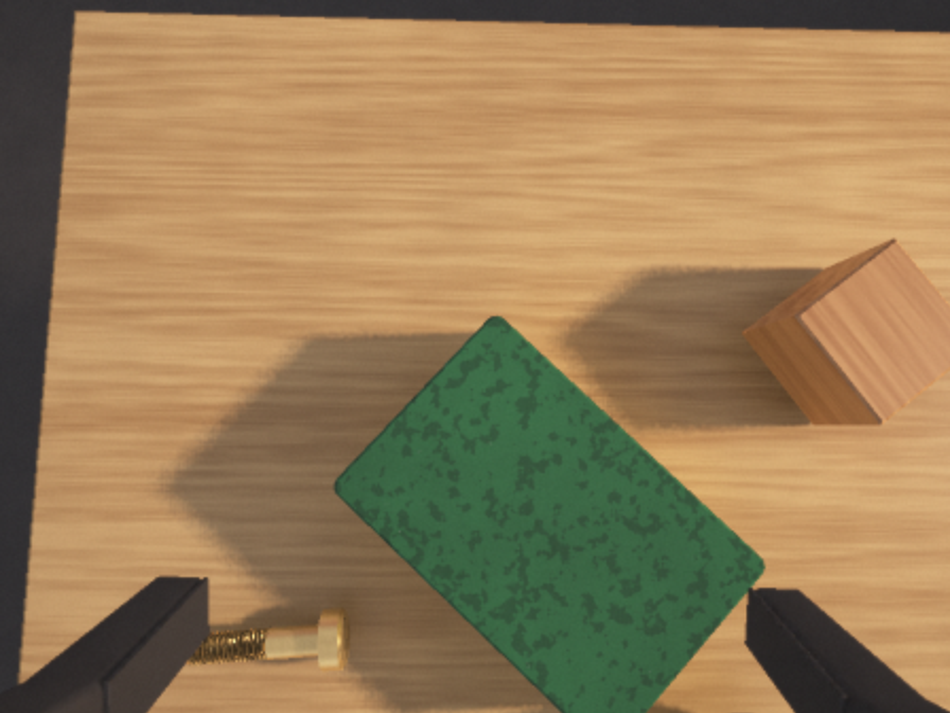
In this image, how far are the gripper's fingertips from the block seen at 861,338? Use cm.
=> 15.6 centimetres
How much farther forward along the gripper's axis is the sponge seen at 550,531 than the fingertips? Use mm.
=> 86 millimetres
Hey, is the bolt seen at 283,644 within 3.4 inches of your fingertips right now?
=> no
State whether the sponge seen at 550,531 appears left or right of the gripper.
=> right
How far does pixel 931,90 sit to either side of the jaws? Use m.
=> right by 0.176 metres
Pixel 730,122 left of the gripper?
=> no
